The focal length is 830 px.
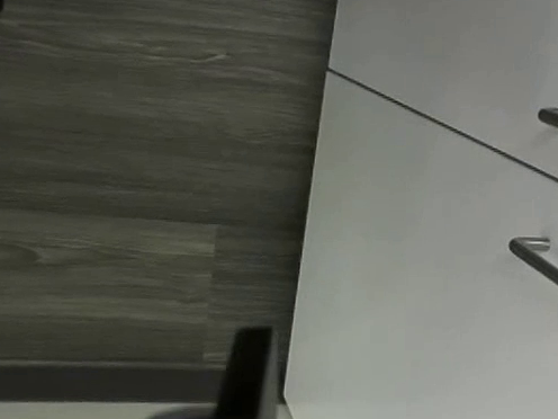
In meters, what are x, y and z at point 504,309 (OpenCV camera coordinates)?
(0.159, 0.070, 0.567)

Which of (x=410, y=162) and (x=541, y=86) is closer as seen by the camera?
(x=541, y=86)

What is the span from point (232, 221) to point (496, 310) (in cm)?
73.3

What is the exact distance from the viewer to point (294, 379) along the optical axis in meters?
1.209

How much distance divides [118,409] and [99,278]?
0.198 meters

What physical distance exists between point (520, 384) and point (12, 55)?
2.789ft

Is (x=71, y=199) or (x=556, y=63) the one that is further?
(x=71, y=199)

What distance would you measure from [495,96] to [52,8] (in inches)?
28.08

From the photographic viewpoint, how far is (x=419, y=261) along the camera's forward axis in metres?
0.742

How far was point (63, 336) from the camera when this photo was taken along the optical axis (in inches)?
50.57

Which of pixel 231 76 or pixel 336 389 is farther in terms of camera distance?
pixel 231 76

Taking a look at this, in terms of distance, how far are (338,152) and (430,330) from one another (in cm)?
41.6

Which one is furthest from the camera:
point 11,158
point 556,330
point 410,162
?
point 11,158

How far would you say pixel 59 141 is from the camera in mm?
1186

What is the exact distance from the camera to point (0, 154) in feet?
3.860

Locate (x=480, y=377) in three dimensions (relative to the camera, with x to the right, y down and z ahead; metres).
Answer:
(0.150, 0.125, 0.595)

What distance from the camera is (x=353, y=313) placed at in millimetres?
934

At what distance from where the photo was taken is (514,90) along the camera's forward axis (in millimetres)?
580

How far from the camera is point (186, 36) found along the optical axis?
3.845 feet

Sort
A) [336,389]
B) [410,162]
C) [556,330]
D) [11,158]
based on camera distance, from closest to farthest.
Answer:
[556,330]
[410,162]
[336,389]
[11,158]

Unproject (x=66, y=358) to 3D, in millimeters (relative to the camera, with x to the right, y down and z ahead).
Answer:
(-327, 233, 1298)

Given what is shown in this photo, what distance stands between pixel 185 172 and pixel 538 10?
29.57 inches

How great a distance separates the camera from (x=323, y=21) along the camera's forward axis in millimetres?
1199
